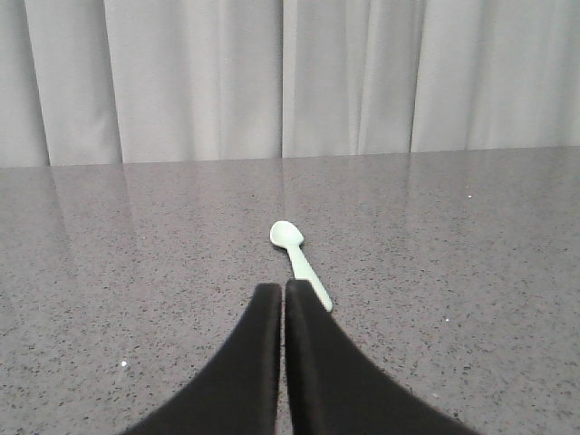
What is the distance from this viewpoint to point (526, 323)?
32.4cm

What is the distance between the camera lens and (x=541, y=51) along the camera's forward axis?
766 millimetres

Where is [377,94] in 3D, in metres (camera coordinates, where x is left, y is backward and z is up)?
(-0.163, -0.756, 0.180)

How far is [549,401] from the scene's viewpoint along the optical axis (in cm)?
25.4

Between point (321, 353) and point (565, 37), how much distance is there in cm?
88.0

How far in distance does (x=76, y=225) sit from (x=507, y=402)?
1.471 ft

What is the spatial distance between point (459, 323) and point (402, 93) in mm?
529

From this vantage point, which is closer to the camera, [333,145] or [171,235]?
[171,235]

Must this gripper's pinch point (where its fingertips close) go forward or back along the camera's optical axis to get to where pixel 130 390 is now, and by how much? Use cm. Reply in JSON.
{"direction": "forward", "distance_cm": 15.0}

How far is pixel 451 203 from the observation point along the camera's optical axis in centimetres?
55.3

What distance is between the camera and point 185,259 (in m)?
0.427

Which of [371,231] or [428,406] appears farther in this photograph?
[371,231]

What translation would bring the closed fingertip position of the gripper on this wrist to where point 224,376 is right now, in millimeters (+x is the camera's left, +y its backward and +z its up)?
(10, 46, 1)

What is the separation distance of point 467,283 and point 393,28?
1.621ft

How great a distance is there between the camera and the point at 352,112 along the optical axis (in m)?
0.775

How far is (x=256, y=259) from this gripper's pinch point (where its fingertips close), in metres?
0.303

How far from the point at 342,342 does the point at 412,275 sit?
0.322m

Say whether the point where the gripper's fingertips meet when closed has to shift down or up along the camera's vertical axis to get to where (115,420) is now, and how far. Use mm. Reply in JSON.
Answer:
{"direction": "down", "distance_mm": 91}

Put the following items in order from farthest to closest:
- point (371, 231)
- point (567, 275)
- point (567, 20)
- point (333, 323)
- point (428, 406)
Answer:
point (567, 20)
point (371, 231)
point (567, 275)
point (333, 323)
point (428, 406)

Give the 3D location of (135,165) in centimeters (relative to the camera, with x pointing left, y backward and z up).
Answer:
(24.0, -74.1, 5.9)

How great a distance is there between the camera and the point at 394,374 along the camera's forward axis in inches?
10.90

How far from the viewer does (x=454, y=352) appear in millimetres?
295

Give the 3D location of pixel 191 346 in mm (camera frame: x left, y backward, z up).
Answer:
(61, -307, -99)

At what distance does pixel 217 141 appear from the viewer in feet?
2.522

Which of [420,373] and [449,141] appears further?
[449,141]

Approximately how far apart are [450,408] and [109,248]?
0.340 meters

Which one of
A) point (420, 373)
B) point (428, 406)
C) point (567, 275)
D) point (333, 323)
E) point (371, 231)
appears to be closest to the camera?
point (428, 406)
